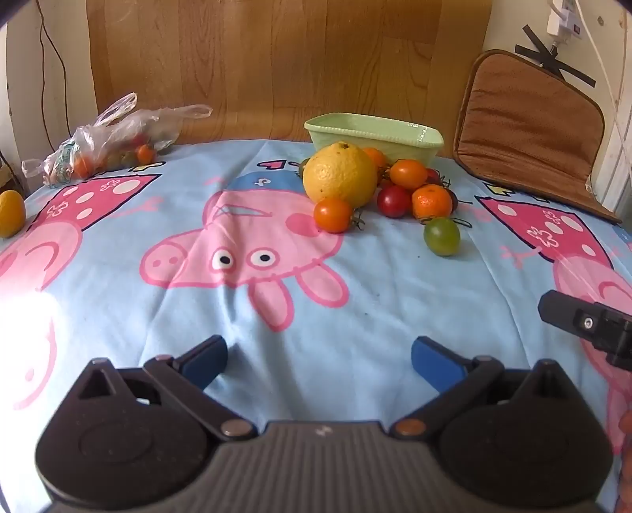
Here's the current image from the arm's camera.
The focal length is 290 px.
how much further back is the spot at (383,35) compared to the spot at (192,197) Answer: 7.8 cm.
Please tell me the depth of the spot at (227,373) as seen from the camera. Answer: 13.5 cm.
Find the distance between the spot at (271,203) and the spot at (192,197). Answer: 8.5 cm.
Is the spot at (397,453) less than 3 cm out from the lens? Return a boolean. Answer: False
